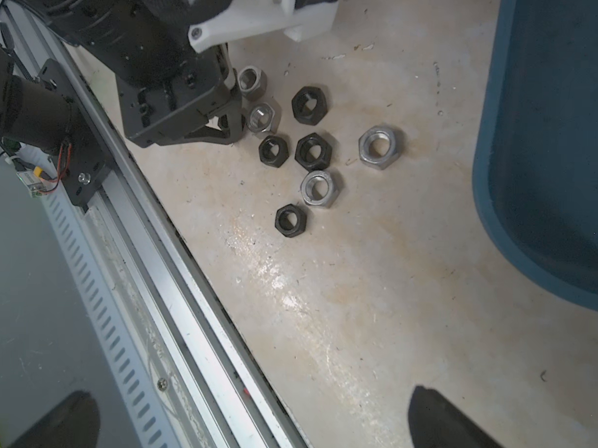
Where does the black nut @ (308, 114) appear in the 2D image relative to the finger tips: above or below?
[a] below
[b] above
b
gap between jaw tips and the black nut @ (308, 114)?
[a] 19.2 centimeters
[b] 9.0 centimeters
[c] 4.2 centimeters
a
